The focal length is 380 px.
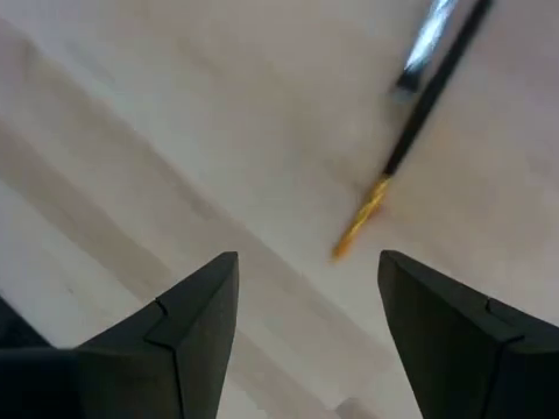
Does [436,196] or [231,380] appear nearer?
[436,196]

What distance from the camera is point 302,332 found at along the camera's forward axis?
174 millimetres

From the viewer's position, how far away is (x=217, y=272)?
0.091m

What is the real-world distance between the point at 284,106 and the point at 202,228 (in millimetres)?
68

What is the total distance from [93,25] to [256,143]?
92 mm

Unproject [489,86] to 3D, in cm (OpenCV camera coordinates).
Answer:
(7.3, -4.2, 12.9)

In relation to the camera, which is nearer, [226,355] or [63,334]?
[226,355]

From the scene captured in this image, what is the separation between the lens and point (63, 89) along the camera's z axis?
181 mm

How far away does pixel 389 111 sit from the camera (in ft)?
0.460

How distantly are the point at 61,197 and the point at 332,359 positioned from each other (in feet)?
0.521

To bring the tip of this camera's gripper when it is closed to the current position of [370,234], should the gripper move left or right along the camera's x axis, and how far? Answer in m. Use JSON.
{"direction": "right", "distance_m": 0.026}

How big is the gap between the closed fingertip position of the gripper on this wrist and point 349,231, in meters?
0.050

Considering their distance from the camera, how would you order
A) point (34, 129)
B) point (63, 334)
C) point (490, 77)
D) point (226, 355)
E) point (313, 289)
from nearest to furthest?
point (226, 355)
point (490, 77)
point (313, 289)
point (34, 129)
point (63, 334)

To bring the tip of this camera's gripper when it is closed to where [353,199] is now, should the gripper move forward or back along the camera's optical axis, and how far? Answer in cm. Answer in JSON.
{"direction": "forward", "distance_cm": 4.3}

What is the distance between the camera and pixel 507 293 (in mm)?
143

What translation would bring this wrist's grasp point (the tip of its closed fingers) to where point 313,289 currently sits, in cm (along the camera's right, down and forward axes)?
(0.4, 1.7, 5.8)

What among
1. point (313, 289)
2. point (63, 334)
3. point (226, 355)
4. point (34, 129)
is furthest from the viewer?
point (63, 334)

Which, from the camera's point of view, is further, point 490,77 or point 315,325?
point 315,325

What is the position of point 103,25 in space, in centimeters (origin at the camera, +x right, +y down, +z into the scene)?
(-7.8, -8.2, 16.6)

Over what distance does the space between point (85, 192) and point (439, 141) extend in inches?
6.57

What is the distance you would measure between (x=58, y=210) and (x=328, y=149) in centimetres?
14.7

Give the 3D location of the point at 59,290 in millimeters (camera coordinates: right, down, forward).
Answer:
(-124, 46, 214)

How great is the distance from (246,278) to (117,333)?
11.5cm

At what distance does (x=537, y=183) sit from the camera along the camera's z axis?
13.2 centimetres

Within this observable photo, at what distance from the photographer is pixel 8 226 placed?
21.4 centimetres

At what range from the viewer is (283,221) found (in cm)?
16.4

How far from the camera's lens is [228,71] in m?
0.155
